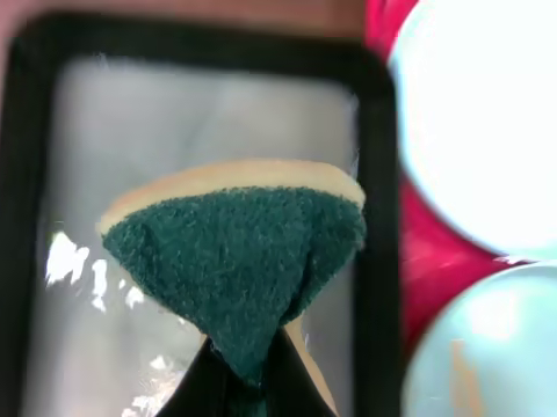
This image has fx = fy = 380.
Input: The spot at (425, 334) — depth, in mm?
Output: About 222 millimeters
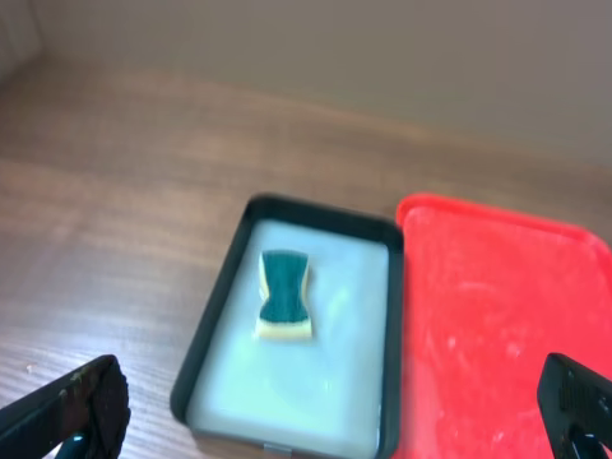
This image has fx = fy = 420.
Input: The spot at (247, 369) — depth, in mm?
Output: About 393 millimeters
